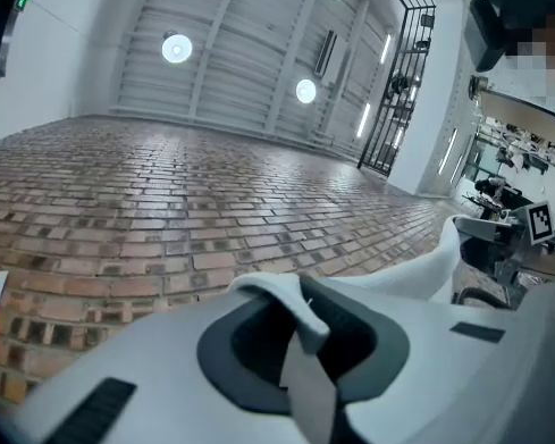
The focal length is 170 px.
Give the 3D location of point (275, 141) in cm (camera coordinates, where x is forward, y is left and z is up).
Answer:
(390.5, 8.4, 198.1)

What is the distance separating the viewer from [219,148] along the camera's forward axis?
1662mm

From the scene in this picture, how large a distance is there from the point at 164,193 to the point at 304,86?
3.686 meters

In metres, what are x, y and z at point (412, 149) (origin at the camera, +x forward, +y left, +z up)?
(2.440, -2.549, 1.292)

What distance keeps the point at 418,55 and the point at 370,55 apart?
8.750 feet

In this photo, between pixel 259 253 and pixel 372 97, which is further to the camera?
pixel 372 97

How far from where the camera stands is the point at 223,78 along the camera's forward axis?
2.897m

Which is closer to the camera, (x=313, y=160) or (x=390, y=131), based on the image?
(x=313, y=160)

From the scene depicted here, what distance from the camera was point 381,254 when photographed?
0.697 m

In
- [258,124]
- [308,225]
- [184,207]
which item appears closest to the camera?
[184,207]

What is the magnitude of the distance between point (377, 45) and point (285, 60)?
3894mm

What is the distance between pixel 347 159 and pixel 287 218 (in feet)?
14.529

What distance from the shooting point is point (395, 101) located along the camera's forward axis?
9.131 ft

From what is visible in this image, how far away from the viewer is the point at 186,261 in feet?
1.457

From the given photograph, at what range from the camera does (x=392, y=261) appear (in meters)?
0.663

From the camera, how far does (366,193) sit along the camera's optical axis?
1.630 meters

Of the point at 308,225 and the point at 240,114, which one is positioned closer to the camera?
the point at 308,225

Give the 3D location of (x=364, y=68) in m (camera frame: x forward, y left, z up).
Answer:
(3.831, -2.878, 5.066)

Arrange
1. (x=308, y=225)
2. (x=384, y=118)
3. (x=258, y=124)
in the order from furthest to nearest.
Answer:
(x=258, y=124), (x=384, y=118), (x=308, y=225)

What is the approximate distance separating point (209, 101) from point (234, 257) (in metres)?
3.978

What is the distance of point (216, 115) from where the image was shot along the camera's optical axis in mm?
3320

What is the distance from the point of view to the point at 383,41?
10.733 feet

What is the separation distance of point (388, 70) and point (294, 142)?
181.34 inches
